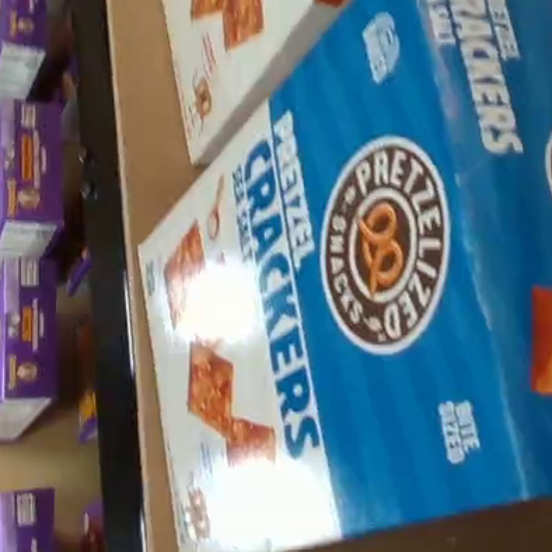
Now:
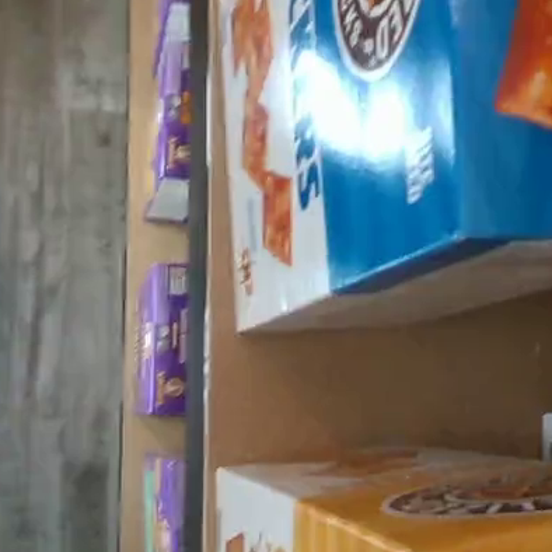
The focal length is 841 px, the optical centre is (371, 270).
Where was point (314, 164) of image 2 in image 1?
[309, 418]
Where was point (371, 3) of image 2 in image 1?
[374, 290]
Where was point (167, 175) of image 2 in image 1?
[8, 397]
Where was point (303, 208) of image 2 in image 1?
[294, 456]
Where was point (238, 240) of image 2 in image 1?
[183, 481]
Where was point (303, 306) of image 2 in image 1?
[296, 547]
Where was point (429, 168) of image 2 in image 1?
[473, 436]
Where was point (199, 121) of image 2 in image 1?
[112, 360]
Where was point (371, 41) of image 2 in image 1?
[377, 321]
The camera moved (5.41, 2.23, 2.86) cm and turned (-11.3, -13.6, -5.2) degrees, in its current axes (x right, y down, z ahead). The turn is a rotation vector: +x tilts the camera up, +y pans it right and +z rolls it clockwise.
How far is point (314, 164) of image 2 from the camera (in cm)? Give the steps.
In image 1: (309, 418)
Lens distortion: small
Corrected for the turn = (309, 418) rotated by (11.3, 13.6, 5.2) degrees = (504, 254)
Parallax in x = 504 - 314 = 190 px
Pixels from centre = 504 - 371 = 133 px
Depth = (focal length × move right - pixels from centre × move ahead) / parallax = (841 × 5.41 - 133 × 2.86) / 190 = (4549.81 - 380.38) / 190 = 4169.43 / 190 = 21.9 cm
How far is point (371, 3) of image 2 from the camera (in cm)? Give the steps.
In image 1: (374, 290)
Lens distortion: small
Corrected for the turn = (374, 290) rotated by (11.3, 13.6, 5.2) degrees = (585, 130)
Parallax in x = 585 - 371 = 214 px
Pixels from centre = 585 - 371 = 214 px
Depth = (focal length × move right - pixels from centre × move ahead) / parallax = (841 × 5.41 - 214 × 2.86) / 214 = (4549.81 - 612.04) / 214 = 3937.77 / 214 = 18.4 cm
